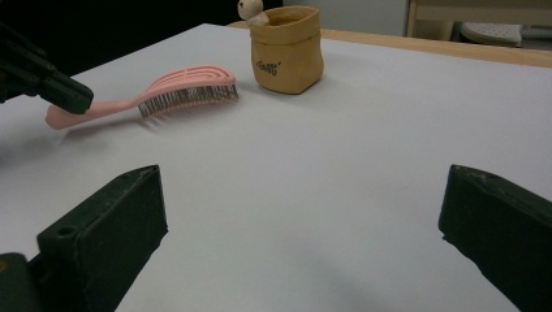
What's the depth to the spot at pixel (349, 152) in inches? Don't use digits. nine inches
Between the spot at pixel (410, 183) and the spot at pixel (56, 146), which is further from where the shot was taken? the spot at pixel (56, 146)
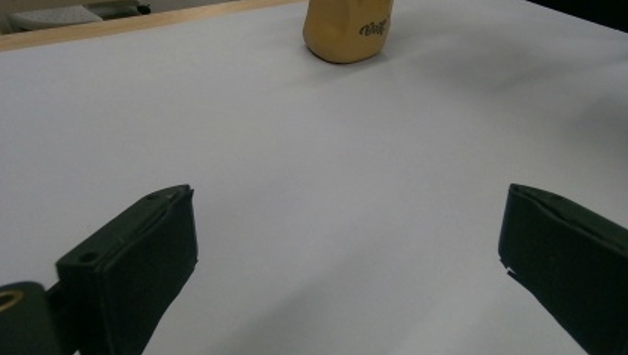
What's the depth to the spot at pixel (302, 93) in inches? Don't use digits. eleven inches
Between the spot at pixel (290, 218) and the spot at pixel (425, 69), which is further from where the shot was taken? the spot at pixel (425, 69)
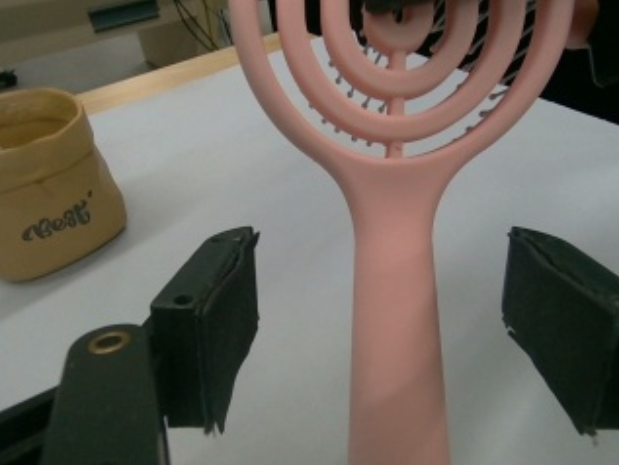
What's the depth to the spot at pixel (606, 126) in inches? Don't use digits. fourteen inches
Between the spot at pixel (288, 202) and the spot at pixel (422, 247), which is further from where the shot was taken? the spot at pixel (288, 202)
